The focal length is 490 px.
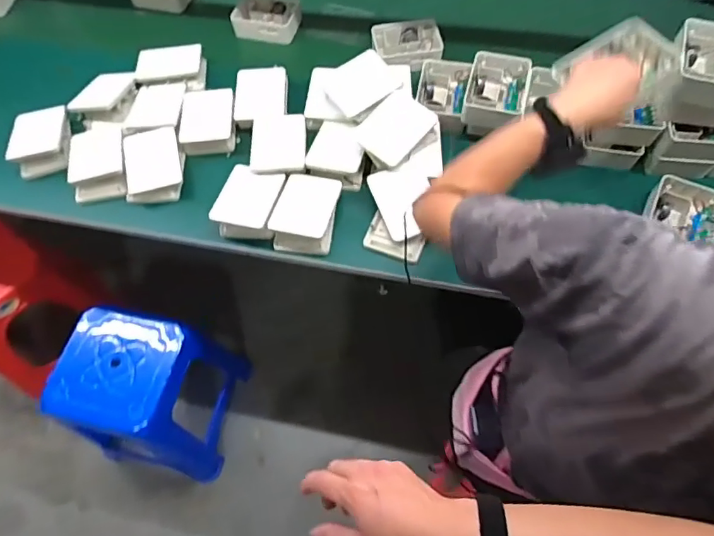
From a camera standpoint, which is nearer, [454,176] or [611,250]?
[611,250]

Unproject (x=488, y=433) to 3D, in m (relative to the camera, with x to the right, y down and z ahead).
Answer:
(0.194, 0.244, 0.722)

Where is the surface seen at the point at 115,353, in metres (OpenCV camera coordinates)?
(-0.553, 0.196, 1.093)

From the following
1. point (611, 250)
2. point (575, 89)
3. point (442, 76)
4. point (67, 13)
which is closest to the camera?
point (611, 250)

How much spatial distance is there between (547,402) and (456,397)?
0.821ft

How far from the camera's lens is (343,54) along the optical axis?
106.8 centimetres

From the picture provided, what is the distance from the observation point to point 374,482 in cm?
42.6

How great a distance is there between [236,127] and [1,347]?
80.9cm

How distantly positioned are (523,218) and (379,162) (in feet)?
1.301

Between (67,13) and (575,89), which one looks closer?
(575,89)

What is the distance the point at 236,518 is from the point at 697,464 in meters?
1.230

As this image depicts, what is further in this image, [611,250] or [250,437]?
[250,437]

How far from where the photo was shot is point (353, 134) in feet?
2.962

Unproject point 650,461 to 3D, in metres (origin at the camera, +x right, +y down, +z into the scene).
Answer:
(0.293, 0.193, 0.496)

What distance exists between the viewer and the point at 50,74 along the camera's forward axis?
4.081ft

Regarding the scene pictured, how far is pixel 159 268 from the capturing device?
1.584 m

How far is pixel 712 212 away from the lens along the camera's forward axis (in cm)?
81.7

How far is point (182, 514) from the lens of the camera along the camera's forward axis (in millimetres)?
1351

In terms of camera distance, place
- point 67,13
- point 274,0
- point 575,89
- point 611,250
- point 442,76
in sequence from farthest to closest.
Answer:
point 67,13 > point 274,0 > point 442,76 > point 575,89 > point 611,250

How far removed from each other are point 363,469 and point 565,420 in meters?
0.256

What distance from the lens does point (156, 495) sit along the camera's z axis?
1.345 m

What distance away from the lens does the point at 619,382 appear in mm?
484

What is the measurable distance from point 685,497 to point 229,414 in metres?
1.197
